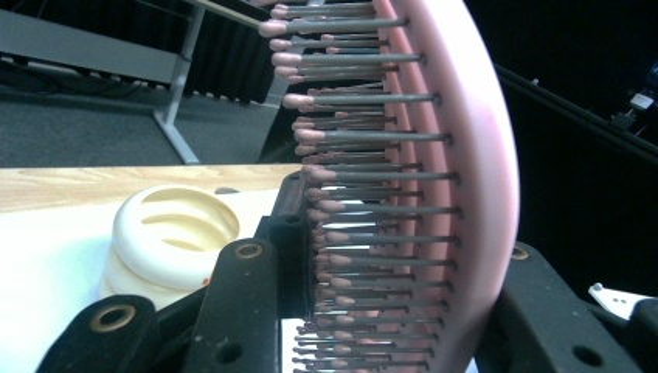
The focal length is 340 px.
Prompt: Estimate the distance between the camera and the spot at (193,56). Use a full sentence.
Response: From the viewpoint of this photo, the spot at (193,56) is 80.8 inches away.

Prompt: Of the spot at (64,204) and the spot at (452,188), is the latter farther from the camera?
Response: Nope

Prompt: Depth-wise, which is further back, the spot at (273,167) or the spot at (224,184)? Use a full sentence.
Response: Seen from the camera, of the spot at (273,167) and the spot at (224,184) the further one is the spot at (273,167).

Prompt: Quick check: how far is the spot at (452,188) from the spot at (224,184)? Use a full sentence.
Response: Between the spot at (452,188) and the spot at (224,184), the distance is 20.2 inches.

Prompt: Measured from the camera, is the spot at (641,171) farther than the spot at (112,215)?
Response: Yep

